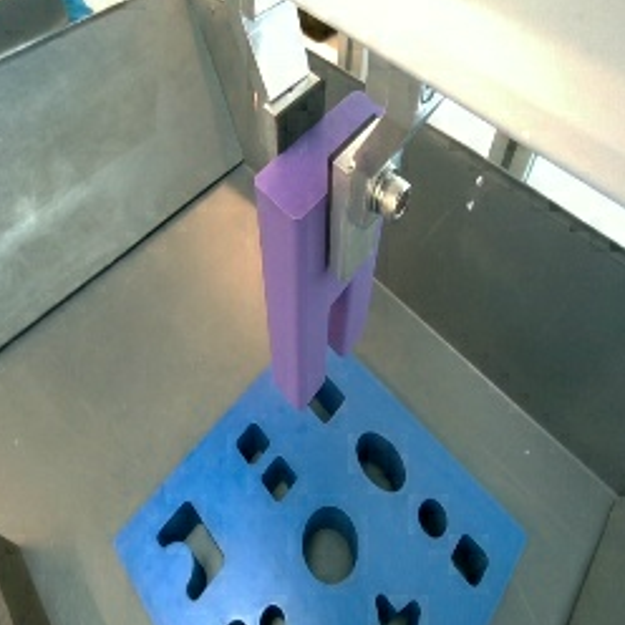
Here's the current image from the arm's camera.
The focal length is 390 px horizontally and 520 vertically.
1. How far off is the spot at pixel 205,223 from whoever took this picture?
The z-distance from the camera to the spot at pixel 205,223 is 531 mm.
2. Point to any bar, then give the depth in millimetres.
301,280, 139 mm
